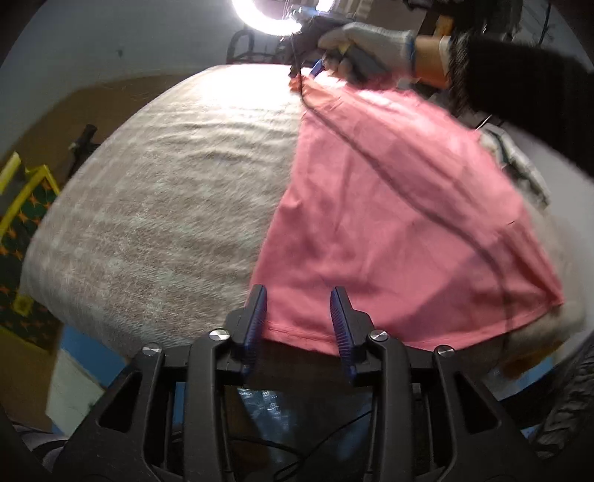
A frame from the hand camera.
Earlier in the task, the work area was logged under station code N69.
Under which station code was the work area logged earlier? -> The work area was logged under station code N69.
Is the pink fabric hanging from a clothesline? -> No, it is not.
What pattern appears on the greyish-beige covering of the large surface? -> A checked pattern
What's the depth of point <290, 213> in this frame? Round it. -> 16 centimeters
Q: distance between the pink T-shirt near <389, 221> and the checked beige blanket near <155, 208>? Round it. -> 18 centimeters
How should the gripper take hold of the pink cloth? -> Pinch its edge gently and lift slowly.
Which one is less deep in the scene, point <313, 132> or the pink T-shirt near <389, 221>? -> the pink T-shirt near <389, 221>
